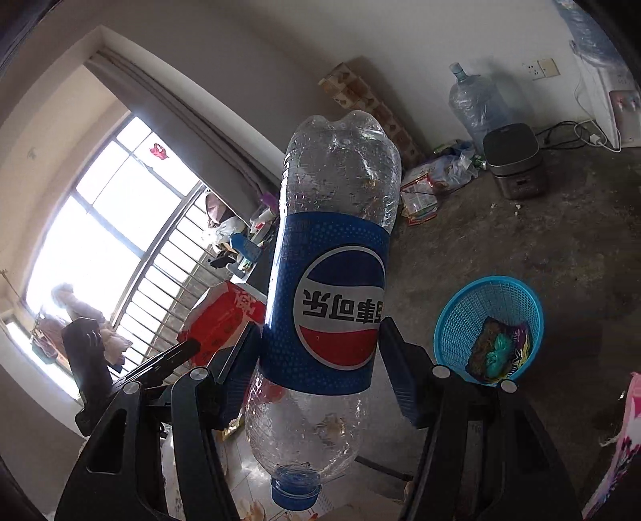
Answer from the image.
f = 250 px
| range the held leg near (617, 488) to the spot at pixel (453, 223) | Held leg not visible |
| camera-to-spot at pixel (243, 174) distance | 149 centimetres |
| the spot at pixel (495, 91) camera distance | 64 centimetres |
| upended bottle position in the image | (333, 289) |
